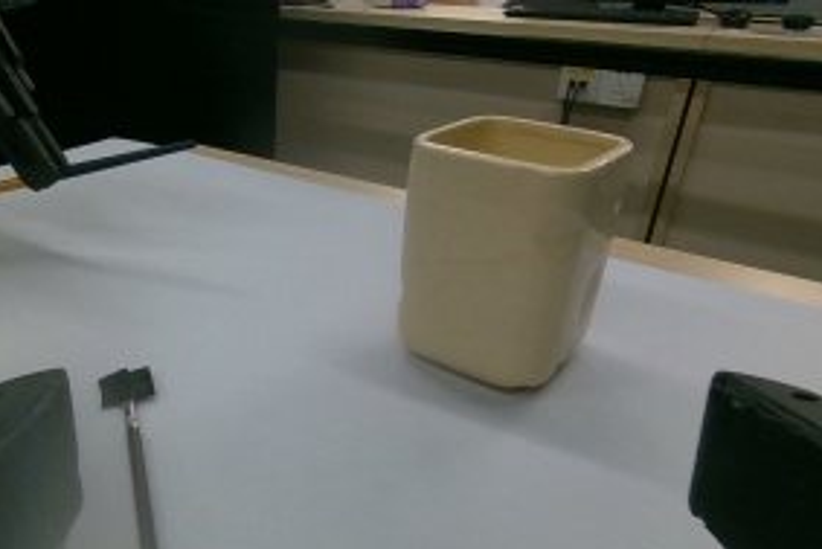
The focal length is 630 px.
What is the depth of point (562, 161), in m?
0.312
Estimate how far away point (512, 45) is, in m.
1.093
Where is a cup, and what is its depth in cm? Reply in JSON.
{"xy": [509, 248], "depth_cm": 26.3}
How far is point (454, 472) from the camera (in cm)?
25.7
